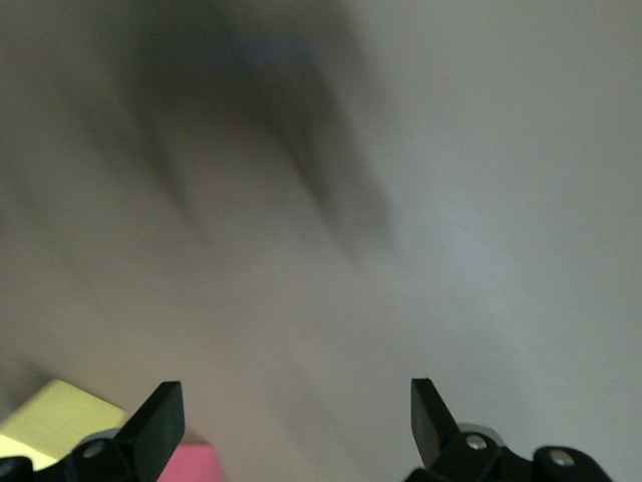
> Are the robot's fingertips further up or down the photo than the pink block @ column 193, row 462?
Up
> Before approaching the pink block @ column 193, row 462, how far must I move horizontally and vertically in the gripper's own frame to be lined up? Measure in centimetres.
Left: 10.2 cm, then down: 15.2 cm
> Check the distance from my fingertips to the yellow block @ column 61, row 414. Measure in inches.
About 9.6 in
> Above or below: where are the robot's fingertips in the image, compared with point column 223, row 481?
Above
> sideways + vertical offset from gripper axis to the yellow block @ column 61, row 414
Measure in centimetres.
Left: 19.0 cm, then down: 8.8 cm
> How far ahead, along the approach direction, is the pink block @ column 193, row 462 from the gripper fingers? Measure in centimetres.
About 15.7 cm
